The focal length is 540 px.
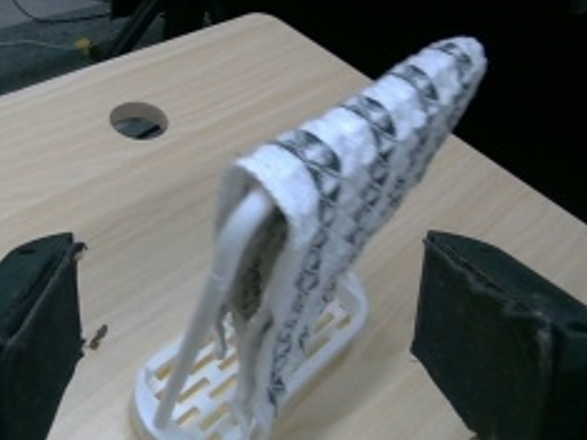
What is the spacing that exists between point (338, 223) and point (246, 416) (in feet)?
0.32

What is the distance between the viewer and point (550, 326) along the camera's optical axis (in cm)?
7.3

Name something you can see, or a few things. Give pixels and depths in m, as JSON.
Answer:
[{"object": "cloth", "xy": [353, 191], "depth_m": 0.176}, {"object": "rack", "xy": [203, 403], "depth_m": 0.289}]

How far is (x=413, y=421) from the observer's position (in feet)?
1.11

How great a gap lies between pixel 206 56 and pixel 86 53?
1.18m

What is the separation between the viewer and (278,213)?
0.508 ft

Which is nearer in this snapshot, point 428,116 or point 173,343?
point 428,116

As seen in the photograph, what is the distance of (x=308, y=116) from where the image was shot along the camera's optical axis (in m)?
0.51

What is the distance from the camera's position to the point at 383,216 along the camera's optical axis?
226mm

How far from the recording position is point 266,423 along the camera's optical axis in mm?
233

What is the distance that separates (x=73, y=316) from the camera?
3.54 inches

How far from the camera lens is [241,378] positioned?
0.21 meters

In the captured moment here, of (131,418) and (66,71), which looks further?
(66,71)

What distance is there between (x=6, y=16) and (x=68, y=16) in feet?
0.62

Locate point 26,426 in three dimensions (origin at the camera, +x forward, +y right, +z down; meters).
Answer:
(0.070, -0.037, 0.029)

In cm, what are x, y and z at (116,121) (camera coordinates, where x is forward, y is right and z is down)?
(45.3, -15.4, -8.6)

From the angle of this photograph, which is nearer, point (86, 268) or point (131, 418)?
point (131, 418)

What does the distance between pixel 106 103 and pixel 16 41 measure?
4.279 ft
